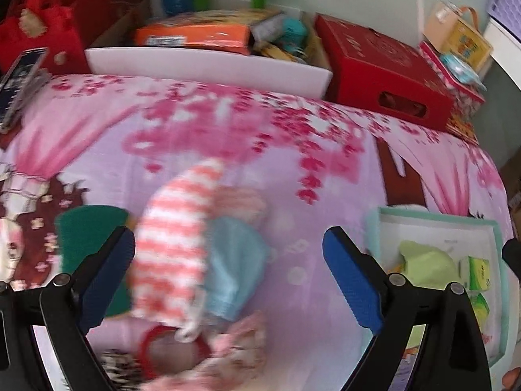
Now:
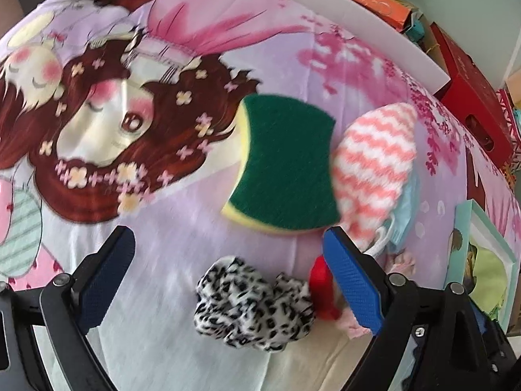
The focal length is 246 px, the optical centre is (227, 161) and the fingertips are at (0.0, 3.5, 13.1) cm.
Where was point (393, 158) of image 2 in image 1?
[178, 237]
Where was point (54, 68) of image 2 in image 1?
out of view
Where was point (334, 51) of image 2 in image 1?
[165, 119]
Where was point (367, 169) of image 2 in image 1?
[160, 253]
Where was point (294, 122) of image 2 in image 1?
[88, 229]
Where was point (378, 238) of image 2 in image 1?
[189, 317]
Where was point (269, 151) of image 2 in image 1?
[74, 262]
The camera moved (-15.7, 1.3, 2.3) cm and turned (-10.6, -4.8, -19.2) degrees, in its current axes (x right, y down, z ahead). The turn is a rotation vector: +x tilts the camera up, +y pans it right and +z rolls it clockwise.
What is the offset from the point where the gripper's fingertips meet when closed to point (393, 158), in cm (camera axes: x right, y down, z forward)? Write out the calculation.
Same point in image 1: (178, 237)
Lens distortion: too large to triangulate
Depth by eye ≈ 15.4 cm
Right of the camera ≈ 12.5 cm
Down from the camera ≈ -0.2 cm
From the fingertips = (right, down, depth) − fingertips = (12.5, -0.2, 15.4) − (0.0, 3.5, 13.1) = (12.5, -3.7, 2.3) cm
If I closed now, would that point be between the fingertips? no
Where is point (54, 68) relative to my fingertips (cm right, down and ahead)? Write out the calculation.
Same point in image 1: out of view, so can't triangulate
Depth by eye ≈ 18.0 cm
Right of the camera ≈ -16.5 cm
Down from the camera ≈ -8.9 cm
From the fingertips = (right, down, depth) − fingertips = (-16.5, -8.9, 18.0) − (0.0, 3.5, 13.1) = (-16.5, -12.4, 4.9) cm
If I closed now, would that point be between the fingertips? no
